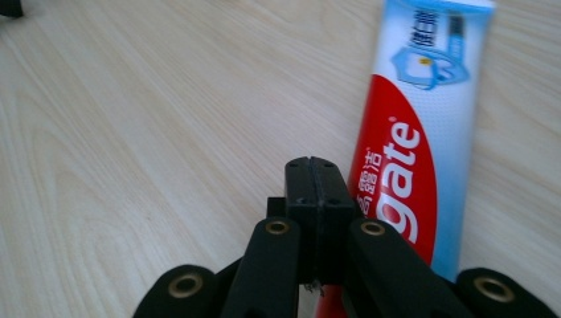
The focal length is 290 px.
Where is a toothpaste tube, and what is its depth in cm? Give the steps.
Position in the image: (409, 168)
Edges: (362, 125), (470, 140)
Size in pixels = √((470 − 362)² + (140 − 125)²) = 109 px
Actual size ≈ 4.5 cm
Distance = focal length × actual size / size in pixels = 290 × 4.5 / 109 = 12.0 cm
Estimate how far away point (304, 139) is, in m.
0.143
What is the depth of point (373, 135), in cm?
12.1
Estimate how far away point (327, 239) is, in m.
0.076
